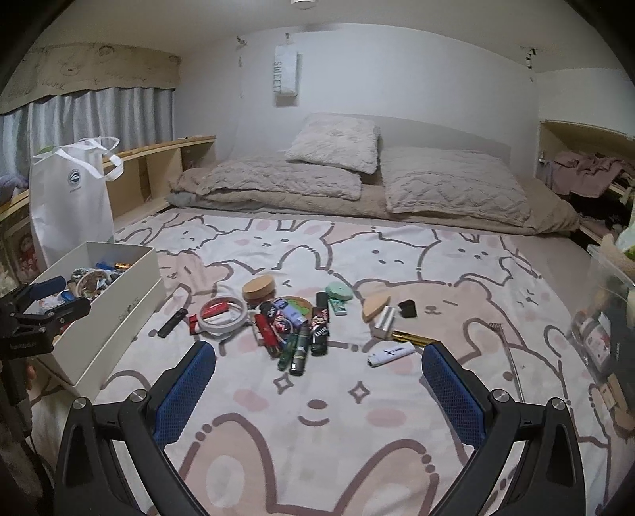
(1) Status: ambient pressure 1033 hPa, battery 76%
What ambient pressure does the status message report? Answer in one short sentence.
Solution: The ambient pressure is 1033 hPa.
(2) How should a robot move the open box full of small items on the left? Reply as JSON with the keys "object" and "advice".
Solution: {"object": "open box of small items", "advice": "Keep it level and move it slowly so that nothing spills out."}
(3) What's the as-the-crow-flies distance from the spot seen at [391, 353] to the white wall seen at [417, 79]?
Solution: Approximately 1.306 m.
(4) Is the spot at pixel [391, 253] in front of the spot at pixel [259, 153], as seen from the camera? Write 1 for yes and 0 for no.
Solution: 1
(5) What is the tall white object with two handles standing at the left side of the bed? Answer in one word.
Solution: Bag
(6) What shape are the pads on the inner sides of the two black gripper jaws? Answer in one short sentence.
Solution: The pads are flat and roughly rectangular.
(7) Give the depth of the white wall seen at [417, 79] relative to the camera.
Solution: Estimated at 0.894 m.
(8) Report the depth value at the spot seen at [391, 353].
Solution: Around 0.336 m.
